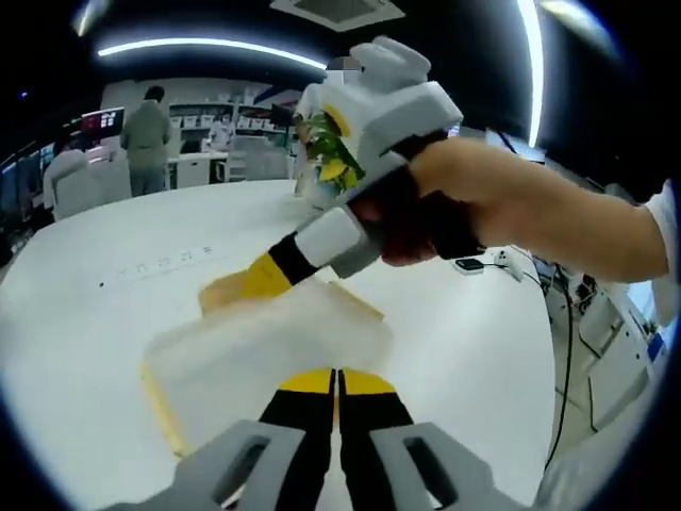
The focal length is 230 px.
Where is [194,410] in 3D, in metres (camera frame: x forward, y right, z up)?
(0.132, -0.123, -0.126)

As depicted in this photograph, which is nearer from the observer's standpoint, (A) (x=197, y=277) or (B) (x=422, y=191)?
(B) (x=422, y=191)

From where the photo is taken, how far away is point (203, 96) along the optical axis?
10.915 feet

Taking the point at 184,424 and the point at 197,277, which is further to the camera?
the point at 197,277

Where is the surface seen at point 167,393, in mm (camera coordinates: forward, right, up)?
(134, -155, -118)

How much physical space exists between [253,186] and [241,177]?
1.74 metres

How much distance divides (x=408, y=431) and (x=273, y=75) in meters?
6.12

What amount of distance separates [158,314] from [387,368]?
0.922 ft

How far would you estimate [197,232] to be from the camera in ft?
1.34

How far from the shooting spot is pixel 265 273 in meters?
0.12

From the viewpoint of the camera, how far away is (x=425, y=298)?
1.168 feet

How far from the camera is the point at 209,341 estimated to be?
20.2 cm

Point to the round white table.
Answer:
(106, 319)

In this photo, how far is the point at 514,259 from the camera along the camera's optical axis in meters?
0.55

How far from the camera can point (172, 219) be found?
44.2cm

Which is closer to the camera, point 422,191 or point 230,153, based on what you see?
point 422,191

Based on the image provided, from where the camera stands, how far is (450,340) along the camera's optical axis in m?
0.27

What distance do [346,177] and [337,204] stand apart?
37.4 centimetres
